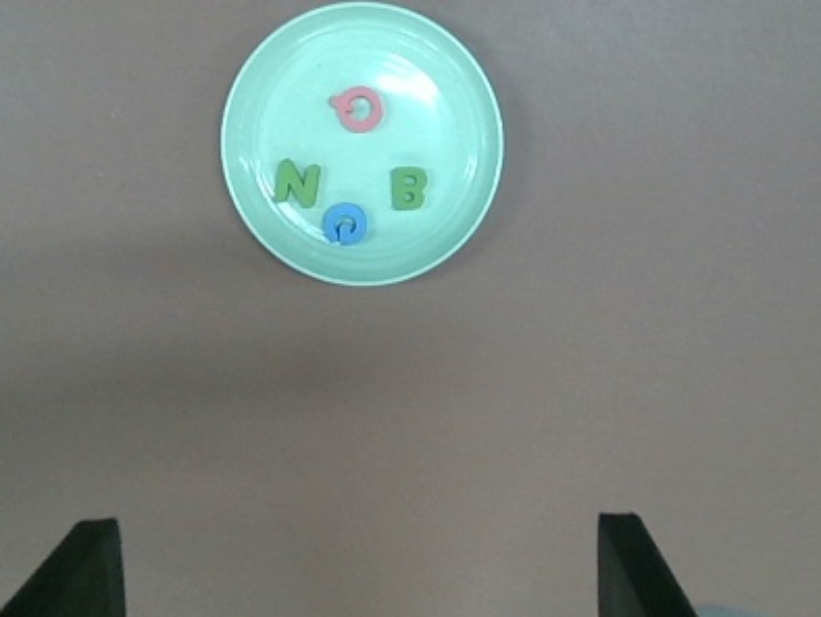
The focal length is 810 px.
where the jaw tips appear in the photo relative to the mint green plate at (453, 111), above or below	below
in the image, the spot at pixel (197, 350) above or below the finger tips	above
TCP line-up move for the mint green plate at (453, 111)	4.3 centimetres right / 10.1 centimetres up
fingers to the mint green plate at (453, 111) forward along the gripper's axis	43.0 centimetres
